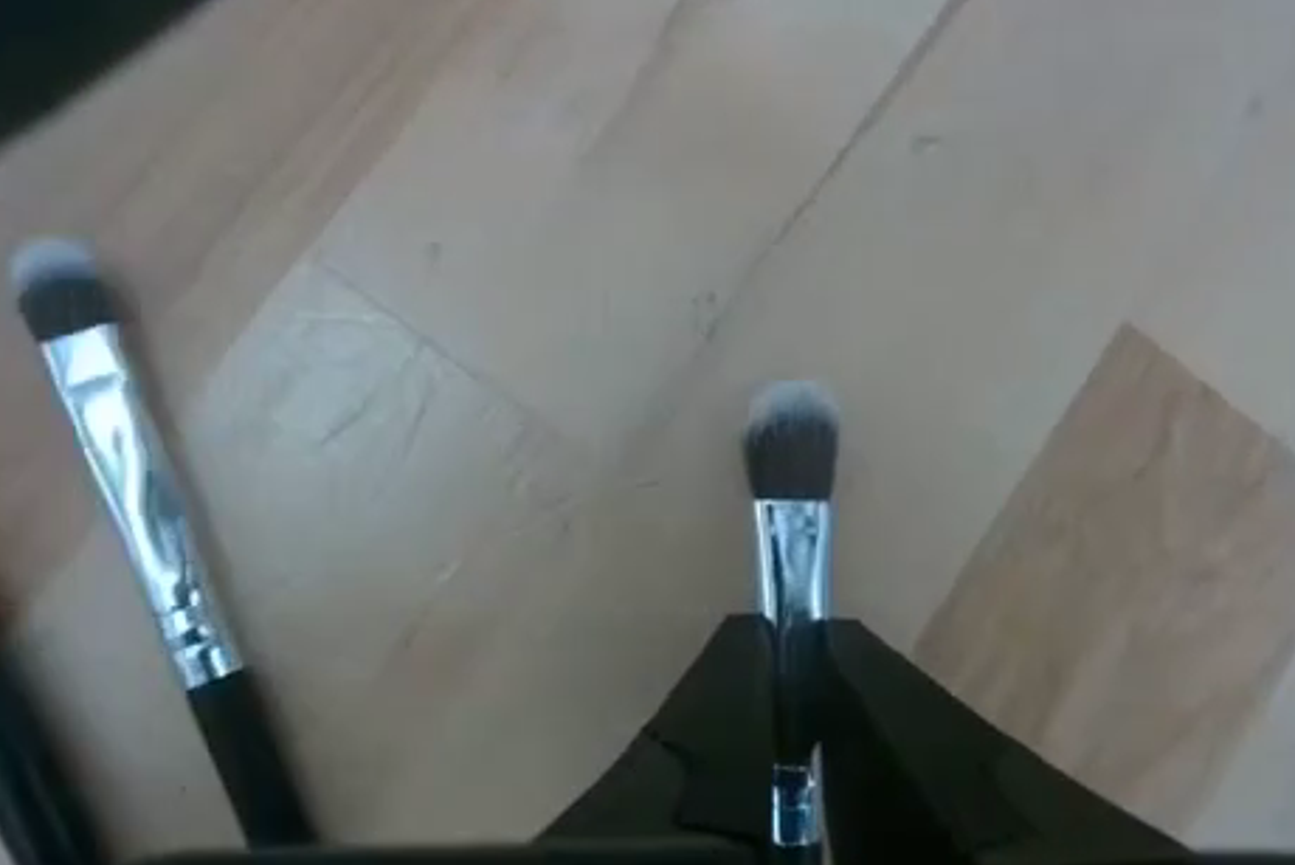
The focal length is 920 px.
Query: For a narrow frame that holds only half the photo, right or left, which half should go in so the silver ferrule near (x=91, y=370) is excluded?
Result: Right.
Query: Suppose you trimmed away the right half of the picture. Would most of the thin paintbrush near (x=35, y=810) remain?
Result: Yes.
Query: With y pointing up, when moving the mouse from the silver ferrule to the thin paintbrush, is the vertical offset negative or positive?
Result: Negative.
